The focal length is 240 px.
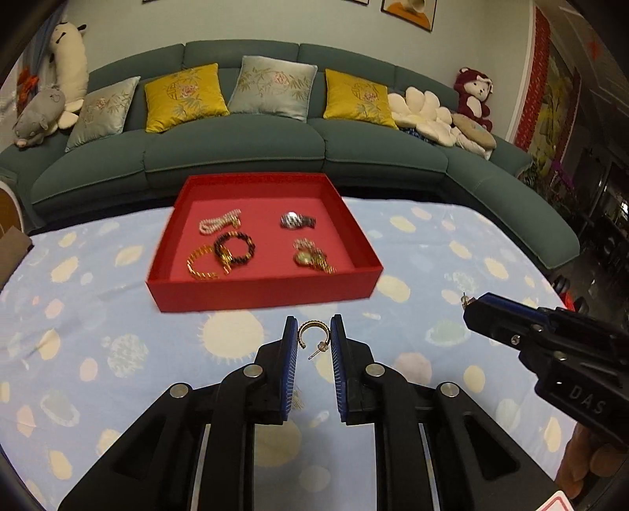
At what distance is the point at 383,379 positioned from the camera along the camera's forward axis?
7.4cm

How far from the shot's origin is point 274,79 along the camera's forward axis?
37.78 inches

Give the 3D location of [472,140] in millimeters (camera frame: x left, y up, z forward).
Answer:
(-1136, 902, 1330)

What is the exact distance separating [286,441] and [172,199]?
1018 millimetres

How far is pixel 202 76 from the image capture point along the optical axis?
87.2 cm

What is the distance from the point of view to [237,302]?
0.758ft

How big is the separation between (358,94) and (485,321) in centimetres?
139.2

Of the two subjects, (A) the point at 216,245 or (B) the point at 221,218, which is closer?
(A) the point at 216,245

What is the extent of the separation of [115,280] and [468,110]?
2360mm

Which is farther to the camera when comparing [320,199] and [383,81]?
[383,81]

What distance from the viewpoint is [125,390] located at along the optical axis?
0.149 metres

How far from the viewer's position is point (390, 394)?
0.219 ft

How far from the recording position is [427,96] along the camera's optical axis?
1.313 m

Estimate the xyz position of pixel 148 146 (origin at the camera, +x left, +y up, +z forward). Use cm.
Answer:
(64.8, 45.6, 69.1)

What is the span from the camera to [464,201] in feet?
3.284

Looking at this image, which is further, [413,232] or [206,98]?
[206,98]

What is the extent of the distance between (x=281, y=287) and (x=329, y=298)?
0.058 metres

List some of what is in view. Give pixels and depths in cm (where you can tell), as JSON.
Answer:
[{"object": "gold chain bracelet", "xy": [201, 263]}, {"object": "red tray", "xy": [267, 293], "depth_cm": 23.2}, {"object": "silver watch", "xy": [298, 221], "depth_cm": 35.6}, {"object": "gold watch", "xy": [313, 259], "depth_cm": 30.3}, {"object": "gold hoop earring", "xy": [309, 334]}, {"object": "green sofa", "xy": [236, 149], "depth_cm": 77.0}]
